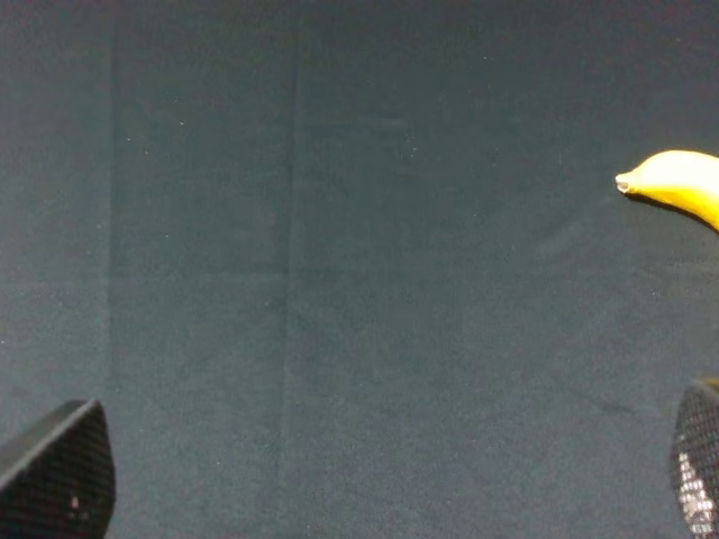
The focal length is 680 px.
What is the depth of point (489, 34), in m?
0.523
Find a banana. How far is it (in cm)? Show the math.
Position in the image: (680, 179)
Edge pixels: (666, 204), (688, 151)
Span in pixels = sqrt((688 - 666)**2 + (204 - 151)**2) = 57 px
Real span ~ 3.5 cm
Distance from the camera = focal length * real span / span in pixels = 680 * 3.5 / 57 = 41.8 cm
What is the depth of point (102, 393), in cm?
36.4
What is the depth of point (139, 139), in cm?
45.8
